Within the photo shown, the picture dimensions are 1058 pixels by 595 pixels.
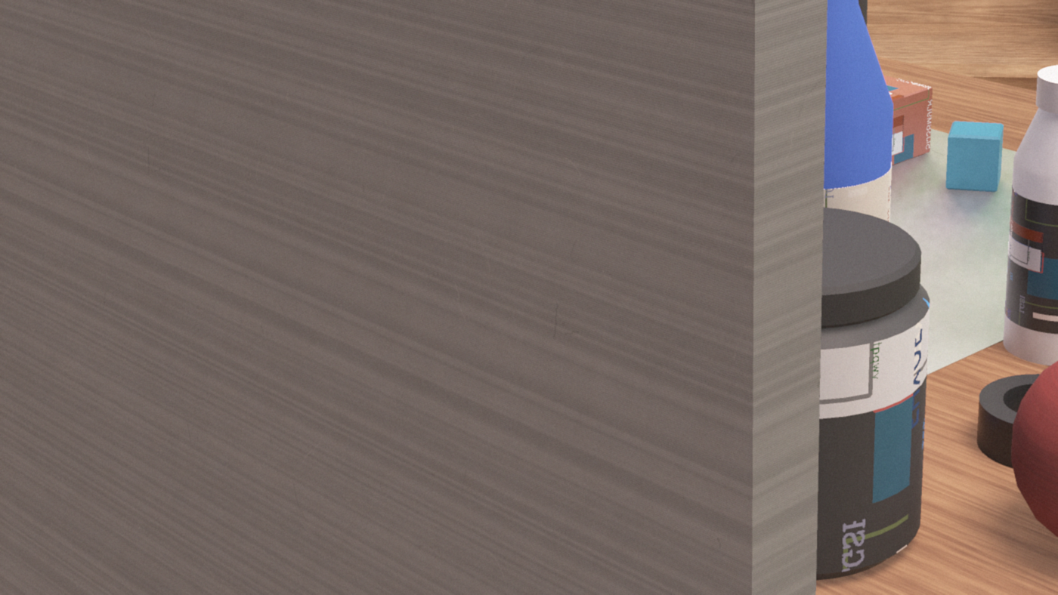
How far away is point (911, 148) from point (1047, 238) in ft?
0.918

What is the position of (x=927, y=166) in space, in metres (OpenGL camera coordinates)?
(0.219, 0.072, -1.100)

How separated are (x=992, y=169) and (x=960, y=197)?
0.022 m

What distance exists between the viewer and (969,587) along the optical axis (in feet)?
2.274

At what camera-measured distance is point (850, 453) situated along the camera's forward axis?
26.68 inches

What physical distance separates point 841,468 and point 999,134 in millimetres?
424

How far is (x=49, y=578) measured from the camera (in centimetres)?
66.4

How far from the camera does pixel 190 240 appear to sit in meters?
0.530

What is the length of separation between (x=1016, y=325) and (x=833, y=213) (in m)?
0.177

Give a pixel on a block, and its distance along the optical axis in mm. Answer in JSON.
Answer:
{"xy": [974, 156], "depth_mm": 1053}

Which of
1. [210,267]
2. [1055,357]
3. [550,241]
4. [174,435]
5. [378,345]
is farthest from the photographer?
[1055,357]

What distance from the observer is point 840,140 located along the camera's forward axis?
0.729 metres

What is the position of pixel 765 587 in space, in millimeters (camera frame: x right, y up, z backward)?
(48, -59, -405)

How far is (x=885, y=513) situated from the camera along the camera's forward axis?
2.277ft

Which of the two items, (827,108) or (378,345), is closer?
(378,345)

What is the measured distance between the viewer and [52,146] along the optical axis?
573 mm

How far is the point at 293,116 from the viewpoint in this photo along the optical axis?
0.476 metres

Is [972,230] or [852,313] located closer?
[852,313]
